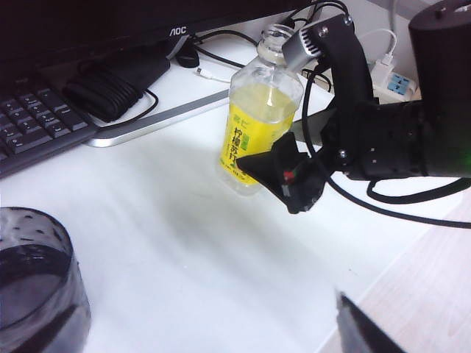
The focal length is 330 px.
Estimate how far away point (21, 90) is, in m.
0.38
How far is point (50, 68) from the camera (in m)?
0.43
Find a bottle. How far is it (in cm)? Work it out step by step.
Position in the image: (266, 92)
Opposite edges: (229, 95), (291, 121)
Apparent span = √((291 - 229)² + (121 - 95)²) = 67 px
True span ≈ 6.0 cm
Depth = focal length × true span / apparent span = 330 × 6.0 / 67 = 29.6 cm
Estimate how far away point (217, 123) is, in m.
0.45
